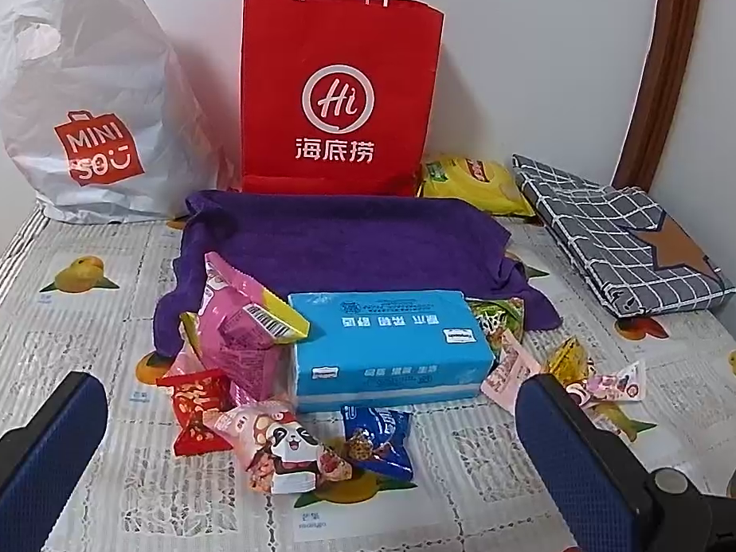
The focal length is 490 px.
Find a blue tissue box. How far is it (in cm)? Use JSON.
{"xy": [376, 346], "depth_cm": 35.4}
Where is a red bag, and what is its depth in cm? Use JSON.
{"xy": [336, 73], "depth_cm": 54.0}
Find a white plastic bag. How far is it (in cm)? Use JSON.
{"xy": [102, 123], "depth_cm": 49.6}
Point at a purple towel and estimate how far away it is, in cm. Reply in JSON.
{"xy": [296, 242], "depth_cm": 56.6}
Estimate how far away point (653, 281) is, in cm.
50.3
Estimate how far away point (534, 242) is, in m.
0.608
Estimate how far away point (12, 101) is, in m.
0.463
